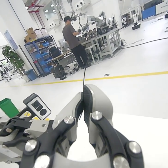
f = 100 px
### Who's farther from the camera here, point (x=40, y=7) or point (x=117, y=150)?
point (x=40, y=7)

### Which has the lower depth value, point (x=54, y=133) or point (x=11, y=23)?
point (x=54, y=133)

### From where this photo was taken, how far away is point (x=35, y=86)? (Unit: meters)
3.94

### Say whether point (x=54, y=2) is located less than 2 meters from the camera that shot this.
no

### How far is point (x=99, y=133) from me, looking through this camera? (Unit: meters)
0.08

### Say how far point (x=117, y=150) is from point (x=40, y=7). (Unit: meters)
8.13

